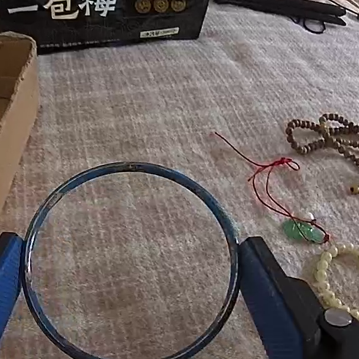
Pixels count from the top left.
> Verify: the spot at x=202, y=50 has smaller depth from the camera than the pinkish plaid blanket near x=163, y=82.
Nope
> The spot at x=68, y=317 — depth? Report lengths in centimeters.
About 19.3 centimeters
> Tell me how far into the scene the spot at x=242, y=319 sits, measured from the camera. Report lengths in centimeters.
About 20.8 centimeters
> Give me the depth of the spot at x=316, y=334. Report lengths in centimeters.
About 7.4 centimeters
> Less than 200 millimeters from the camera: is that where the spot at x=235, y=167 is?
Nope
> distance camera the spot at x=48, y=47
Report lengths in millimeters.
About 374 millimeters
